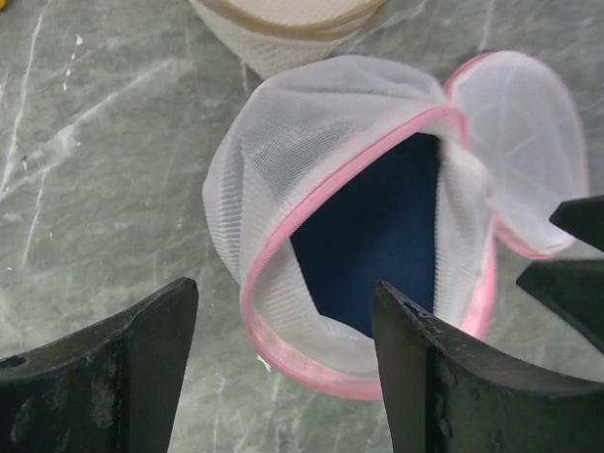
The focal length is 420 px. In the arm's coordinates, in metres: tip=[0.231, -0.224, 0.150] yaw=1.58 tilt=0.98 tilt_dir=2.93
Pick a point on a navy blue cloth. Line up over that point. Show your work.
Navy blue cloth: pixel (363, 244)
Going straight down, the gripper lands at: (267, 283)
Gap right in the picture ≈ 0.059 m
Gap up in the picture ≈ 0.019 m
Picture right, in the arm's axes = (cos(yaw), sin(yaw)) = (cos(1.58), sin(1.58)) = (-0.009, 1.000)
Picture up, in the arm's axes = (-sin(yaw), cos(yaw)) = (-1.000, -0.009)
Move = gap right · picture right + gap up · picture up = 0.059 · (-0.009, 1.000) + 0.019 · (-1.000, -0.009) = (-0.020, 0.059) m
New position = tip + move = (0.231, -0.224) + (-0.020, 0.059) = (0.211, -0.165) m
Distance to move = √((-0.020)² + 0.059²) = 0.062 m
Lined up to begin with (within 0.02 m)? 0.062 ≥ 0.02, so no
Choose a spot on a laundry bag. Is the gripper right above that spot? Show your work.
Laundry bag: pixel (281, 34)
Going straight down, the gripper lands at: (267, 283)
Gap right in the picture ≈ 0.022 m
Gap up in the picture ≈ 0.146 m
Picture right, in the arm's axes = (cos(yaw), sin(yaw)) = (cos(1.58), sin(1.58)) = (-0.009, 1.000)
Picture up, in the arm's axes = (-sin(yaw), cos(yaw)) = (-1.000, -0.009)
Move = gap right · picture right + gap up · picture up = 0.022 · (-0.009, 1.000) + 0.146 · (-1.000, -0.009) = (-0.146, 0.021) m
New position = tip + move = (0.231, -0.224) + (-0.146, 0.021) = (0.085, -0.203) m
Distance to move = √((-0.146)² + 0.021²) = 0.148 m
Lined up (within 0.02 m)? 0.148 ≥ 0.02, so no
